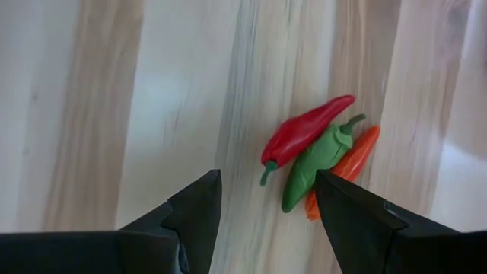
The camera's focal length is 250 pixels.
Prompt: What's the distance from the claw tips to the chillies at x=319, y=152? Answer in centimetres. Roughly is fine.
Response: Approximately 3 centimetres.

